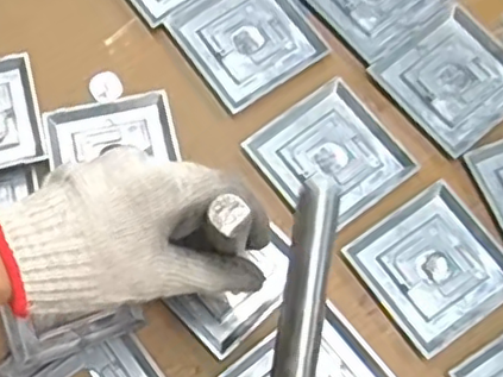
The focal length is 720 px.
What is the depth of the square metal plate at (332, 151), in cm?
51.4
